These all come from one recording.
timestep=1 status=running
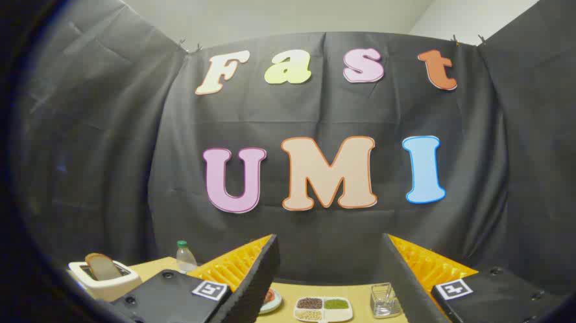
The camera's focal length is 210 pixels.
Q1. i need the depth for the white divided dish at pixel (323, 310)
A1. Roughly 461 mm

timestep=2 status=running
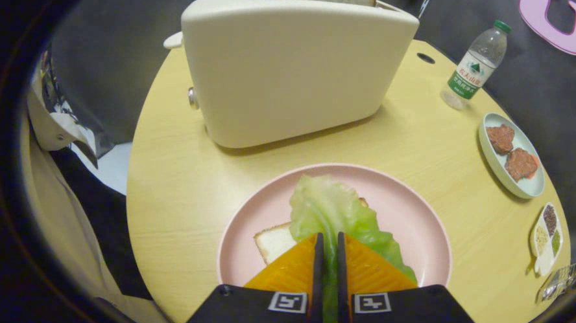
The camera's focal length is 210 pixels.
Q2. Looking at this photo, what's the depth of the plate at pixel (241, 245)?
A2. Roughly 175 mm

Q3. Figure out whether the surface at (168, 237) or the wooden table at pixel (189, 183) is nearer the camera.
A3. The surface at (168, 237)

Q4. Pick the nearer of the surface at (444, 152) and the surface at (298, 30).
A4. The surface at (298, 30)

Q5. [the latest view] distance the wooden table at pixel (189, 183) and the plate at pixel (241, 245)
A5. Roughly 106 mm

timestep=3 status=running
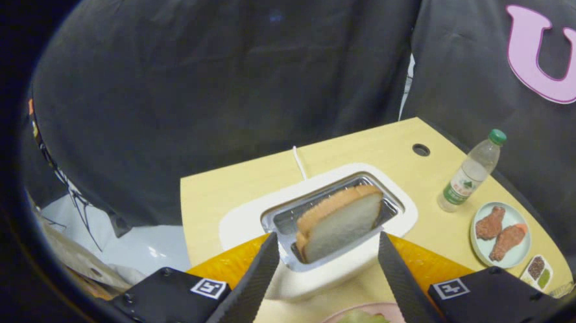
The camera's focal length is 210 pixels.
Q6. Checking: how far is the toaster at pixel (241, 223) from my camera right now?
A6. Roughly 209 mm

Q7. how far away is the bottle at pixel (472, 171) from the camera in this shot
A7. Roughly 280 mm

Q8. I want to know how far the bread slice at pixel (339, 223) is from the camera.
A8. Roughly 174 mm

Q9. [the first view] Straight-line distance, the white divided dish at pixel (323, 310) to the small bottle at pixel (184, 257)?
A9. Roughly 441 mm

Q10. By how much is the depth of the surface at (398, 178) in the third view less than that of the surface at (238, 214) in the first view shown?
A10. 390 mm

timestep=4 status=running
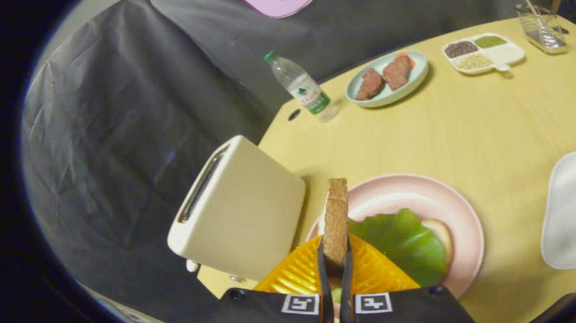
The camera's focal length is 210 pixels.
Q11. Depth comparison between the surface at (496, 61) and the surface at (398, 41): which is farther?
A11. The surface at (398, 41)

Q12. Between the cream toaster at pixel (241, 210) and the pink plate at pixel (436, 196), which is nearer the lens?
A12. The pink plate

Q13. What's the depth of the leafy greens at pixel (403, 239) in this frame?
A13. Roughly 168 mm

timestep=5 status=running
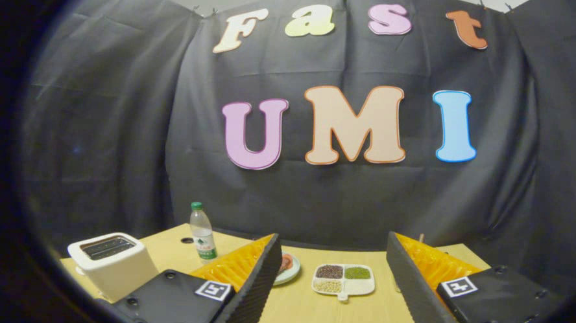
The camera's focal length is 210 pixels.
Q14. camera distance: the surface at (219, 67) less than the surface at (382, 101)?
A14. No

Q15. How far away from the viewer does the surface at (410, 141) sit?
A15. Roughly 617 mm

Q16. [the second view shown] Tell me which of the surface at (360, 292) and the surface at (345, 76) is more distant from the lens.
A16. The surface at (345, 76)

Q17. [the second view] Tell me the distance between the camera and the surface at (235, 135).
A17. Roughly 217 mm

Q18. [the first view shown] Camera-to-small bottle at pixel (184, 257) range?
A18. Roughly 533 mm

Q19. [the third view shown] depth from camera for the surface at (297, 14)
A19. Roughly 483 mm

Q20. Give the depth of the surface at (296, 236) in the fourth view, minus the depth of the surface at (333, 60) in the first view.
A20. -526 mm

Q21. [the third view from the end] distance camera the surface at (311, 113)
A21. Roughly 744 mm

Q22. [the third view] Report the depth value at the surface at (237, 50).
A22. Roughly 530 mm

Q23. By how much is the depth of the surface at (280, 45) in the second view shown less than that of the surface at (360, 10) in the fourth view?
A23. 328 mm

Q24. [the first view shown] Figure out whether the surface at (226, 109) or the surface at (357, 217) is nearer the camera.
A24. The surface at (357, 217)

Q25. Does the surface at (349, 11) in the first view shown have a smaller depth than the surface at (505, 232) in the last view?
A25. No

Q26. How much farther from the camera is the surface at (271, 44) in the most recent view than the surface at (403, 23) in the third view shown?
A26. 266 mm

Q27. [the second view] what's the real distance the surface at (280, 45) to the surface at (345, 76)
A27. Roughly 81 mm

